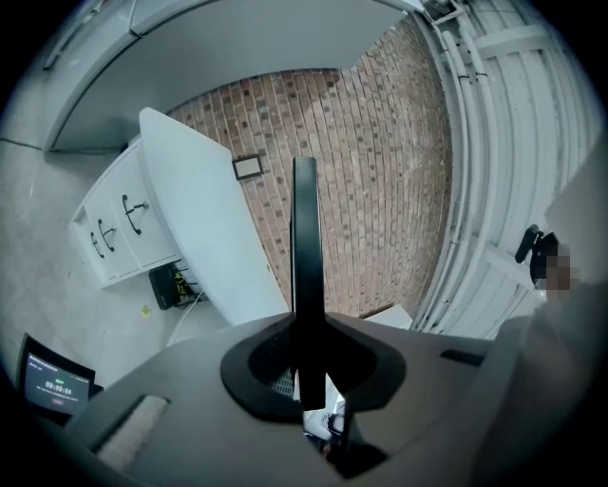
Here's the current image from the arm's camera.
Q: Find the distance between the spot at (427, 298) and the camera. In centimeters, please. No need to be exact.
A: The distance between the lens and the spot at (427, 298) is 175 centimeters.
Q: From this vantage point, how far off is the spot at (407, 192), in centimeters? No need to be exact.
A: The spot at (407, 192) sits 95 centimeters from the camera.
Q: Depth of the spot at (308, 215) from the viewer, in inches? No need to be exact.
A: From the lens, the spot at (308, 215) is about 4 inches away.
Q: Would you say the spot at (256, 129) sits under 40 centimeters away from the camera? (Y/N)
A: N
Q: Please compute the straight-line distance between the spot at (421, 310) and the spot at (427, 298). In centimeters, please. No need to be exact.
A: The direct distance between the spot at (421, 310) and the spot at (427, 298) works out to 34 centimeters.
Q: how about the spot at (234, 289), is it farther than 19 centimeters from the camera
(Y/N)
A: Y
